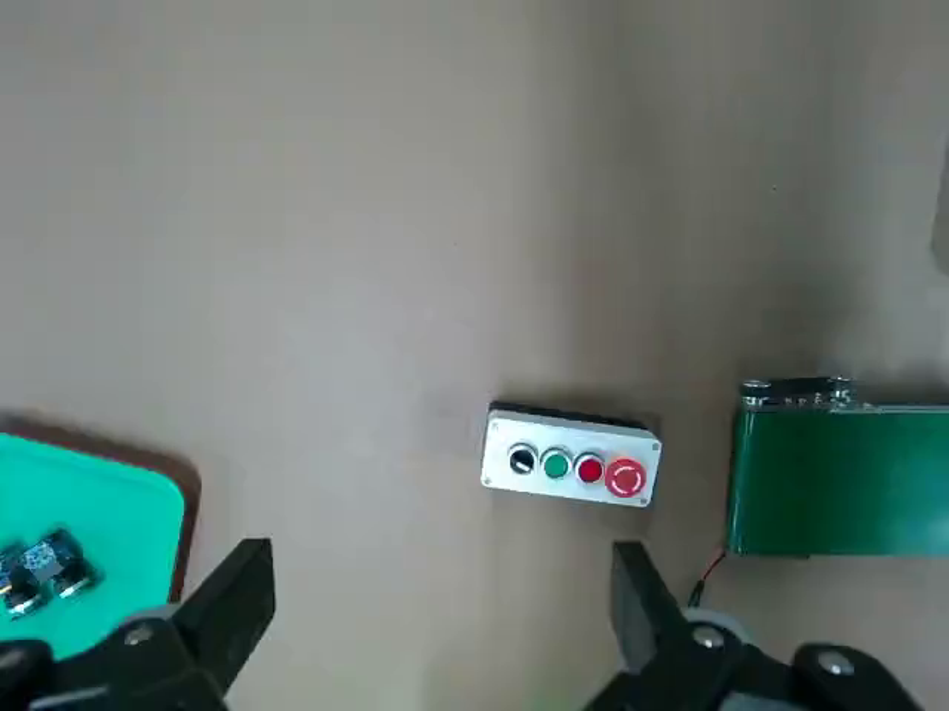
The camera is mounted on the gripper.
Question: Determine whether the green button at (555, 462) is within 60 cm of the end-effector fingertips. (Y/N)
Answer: Y

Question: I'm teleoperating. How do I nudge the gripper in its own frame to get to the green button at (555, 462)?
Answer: It's 0.077 m right, 0.095 m down and 0.390 m forward in the gripper's frame.

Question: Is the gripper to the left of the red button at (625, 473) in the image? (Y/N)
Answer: Y

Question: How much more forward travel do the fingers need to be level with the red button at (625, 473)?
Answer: 0.385 m ahead.

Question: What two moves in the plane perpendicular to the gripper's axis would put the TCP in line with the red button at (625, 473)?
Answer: In gripper coordinates, pointing the fingers straight at the red button at (625, 473) calls for a shift of 0.143 m right and 0.103 m down.

